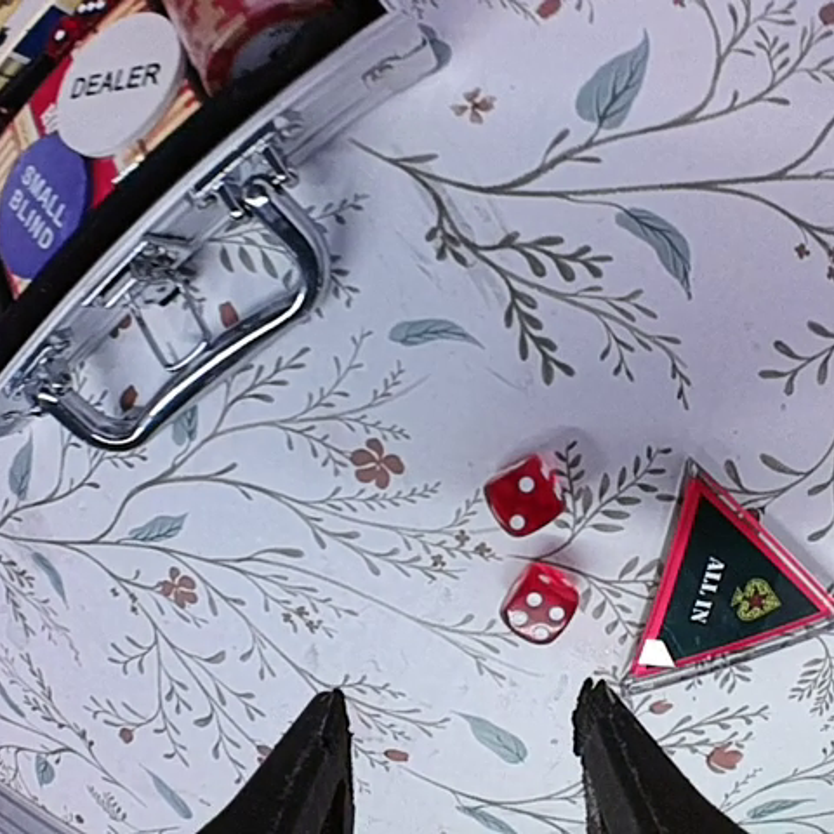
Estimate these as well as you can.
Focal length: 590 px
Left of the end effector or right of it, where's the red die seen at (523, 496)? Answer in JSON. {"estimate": "right"}
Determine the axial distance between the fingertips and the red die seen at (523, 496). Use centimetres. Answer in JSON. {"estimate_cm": 6}
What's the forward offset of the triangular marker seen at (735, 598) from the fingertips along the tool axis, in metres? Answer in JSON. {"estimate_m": 0.04}
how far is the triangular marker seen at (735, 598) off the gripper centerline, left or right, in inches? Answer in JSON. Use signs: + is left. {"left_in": -3}
